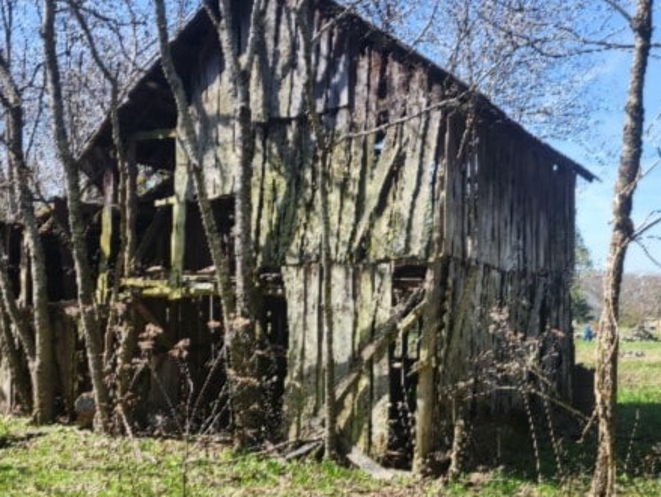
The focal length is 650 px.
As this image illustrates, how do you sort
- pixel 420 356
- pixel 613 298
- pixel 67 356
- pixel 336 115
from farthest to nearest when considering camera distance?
pixel 67 356 → pixel 336 115 → pixel 420 356 → pixel 613 298

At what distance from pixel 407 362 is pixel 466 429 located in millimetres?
1634

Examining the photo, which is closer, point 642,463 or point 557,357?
point 642,463

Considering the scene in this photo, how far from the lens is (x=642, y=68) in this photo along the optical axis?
12.4ft

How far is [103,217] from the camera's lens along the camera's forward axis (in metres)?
12.8

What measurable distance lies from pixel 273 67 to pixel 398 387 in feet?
19.1

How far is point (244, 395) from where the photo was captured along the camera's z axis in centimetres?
970

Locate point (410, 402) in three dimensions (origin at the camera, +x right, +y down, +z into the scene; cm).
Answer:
(125, 242, 1005)

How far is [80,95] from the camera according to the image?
21.3m

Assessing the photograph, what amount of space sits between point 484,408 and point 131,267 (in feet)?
21.9

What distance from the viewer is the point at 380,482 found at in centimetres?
826

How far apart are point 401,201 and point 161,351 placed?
6.12m

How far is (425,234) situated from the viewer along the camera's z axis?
29.4 feet

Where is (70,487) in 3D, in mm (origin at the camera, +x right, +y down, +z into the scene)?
(-3208, 2936, 7760)

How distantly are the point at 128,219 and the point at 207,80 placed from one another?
9.39ft

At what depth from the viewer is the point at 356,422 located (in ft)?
30.1

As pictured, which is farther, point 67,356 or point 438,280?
point 67,356

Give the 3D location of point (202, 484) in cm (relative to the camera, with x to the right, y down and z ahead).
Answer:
(-162, 297, 798)

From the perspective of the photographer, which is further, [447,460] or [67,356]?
[67,356]

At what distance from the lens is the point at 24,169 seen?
10.9 m

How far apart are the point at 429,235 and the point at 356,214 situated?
44.7 inches

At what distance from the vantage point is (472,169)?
32.4ft

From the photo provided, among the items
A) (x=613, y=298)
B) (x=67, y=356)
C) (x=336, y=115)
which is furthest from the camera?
(x=67, y=356)
